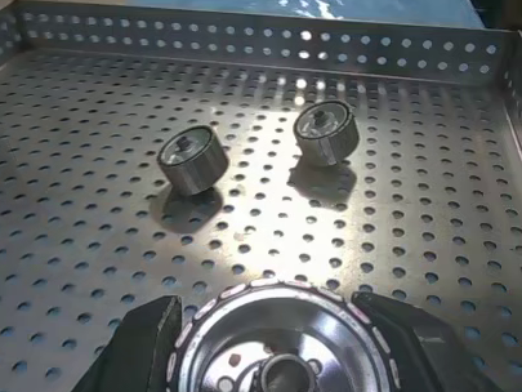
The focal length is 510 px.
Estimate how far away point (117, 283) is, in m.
0.23
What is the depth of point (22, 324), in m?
0.22
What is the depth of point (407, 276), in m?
0.23
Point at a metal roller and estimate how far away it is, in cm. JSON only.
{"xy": [193, 161], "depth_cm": 26.2}
